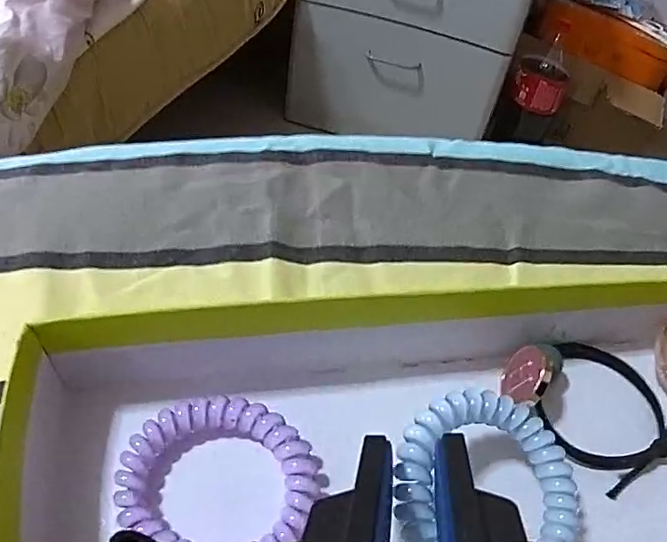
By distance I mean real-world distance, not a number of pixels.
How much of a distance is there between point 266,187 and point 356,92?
0.81 metres

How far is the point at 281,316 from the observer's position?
139 mm

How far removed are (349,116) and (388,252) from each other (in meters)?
0.86

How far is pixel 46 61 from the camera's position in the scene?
43.1cm

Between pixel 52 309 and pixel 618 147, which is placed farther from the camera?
pixel 618 147

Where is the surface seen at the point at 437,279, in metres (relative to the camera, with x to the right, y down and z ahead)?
(0.036, 0.003, 0.190)

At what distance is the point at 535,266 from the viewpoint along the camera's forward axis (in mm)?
200

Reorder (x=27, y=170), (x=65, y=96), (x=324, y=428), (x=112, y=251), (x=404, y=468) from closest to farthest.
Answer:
1. (x=404, y=468)
2. (x=324, y=428)
3. (x=112, y=251)
4. (x=27, y=170)
5. (x=65, y=96)

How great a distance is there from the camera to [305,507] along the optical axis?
0.13 m

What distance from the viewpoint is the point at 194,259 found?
0.18m

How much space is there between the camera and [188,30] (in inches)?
26.64

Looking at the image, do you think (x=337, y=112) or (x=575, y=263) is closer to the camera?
(x=575, y=263)

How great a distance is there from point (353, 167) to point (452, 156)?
0.151 ft

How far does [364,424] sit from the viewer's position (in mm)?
149

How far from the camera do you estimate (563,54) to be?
3.115ft

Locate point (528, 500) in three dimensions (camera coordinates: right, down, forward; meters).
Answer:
(0.054, 0.065, 0.138)

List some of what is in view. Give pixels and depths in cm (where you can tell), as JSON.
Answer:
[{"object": "purple spiral hair tie", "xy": [219, 486]}, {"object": "blue spiral hair tie", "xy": [490, 482]}, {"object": "pink charm", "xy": [529, 373], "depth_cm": 15.0}]

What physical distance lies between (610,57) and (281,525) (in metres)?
1.10
